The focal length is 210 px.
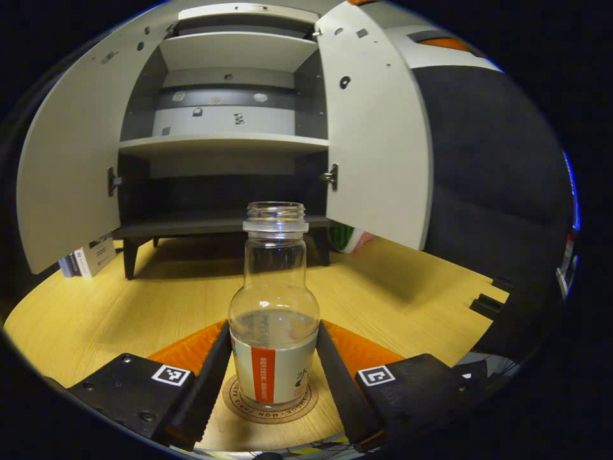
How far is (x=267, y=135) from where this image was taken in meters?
0.36

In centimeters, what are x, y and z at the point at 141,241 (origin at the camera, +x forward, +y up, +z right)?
(32.9, -2.8, -34.6)

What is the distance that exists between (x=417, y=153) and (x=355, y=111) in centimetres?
17.5

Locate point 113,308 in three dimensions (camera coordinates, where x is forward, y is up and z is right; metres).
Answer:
(0.204, -0.155, -0.323)

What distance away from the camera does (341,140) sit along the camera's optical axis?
1.237 ft

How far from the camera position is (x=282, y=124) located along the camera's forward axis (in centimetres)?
62.1

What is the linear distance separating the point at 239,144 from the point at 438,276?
1.990 ft

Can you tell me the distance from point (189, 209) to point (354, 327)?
528 millimetres

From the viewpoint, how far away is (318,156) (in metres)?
0.48

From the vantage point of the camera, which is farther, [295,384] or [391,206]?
[391,206]

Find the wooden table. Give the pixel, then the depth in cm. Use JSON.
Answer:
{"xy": [135, 313], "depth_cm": 21.5}

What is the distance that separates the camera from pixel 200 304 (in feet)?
0.94

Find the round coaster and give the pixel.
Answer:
[270,407]

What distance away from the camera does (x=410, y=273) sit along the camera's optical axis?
0.47m

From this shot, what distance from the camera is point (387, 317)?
0.30m

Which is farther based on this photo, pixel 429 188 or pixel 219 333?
pixel 429 188

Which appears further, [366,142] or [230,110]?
[230,110]

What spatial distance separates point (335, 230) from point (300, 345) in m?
0.48

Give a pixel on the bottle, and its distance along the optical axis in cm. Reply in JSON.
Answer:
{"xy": [274, 319], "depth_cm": 10.3}

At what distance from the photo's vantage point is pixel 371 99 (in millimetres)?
268
